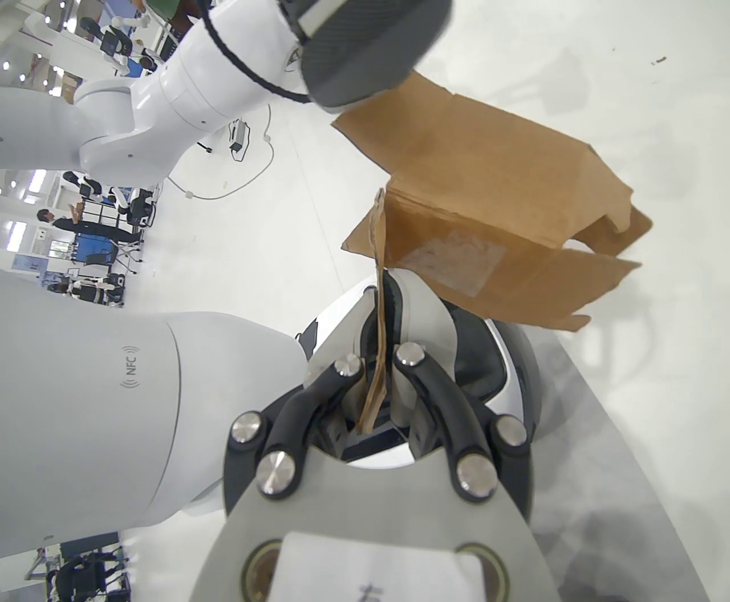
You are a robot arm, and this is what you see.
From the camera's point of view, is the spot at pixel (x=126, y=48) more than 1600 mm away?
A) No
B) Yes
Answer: B
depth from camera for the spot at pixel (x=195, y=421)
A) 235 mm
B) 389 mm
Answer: A
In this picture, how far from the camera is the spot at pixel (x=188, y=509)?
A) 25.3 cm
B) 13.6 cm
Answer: A
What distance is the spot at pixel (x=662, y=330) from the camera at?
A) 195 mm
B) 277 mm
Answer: A
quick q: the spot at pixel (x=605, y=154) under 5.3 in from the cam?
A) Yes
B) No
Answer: B
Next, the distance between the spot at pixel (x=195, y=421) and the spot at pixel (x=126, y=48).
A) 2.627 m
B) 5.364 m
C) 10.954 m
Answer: B
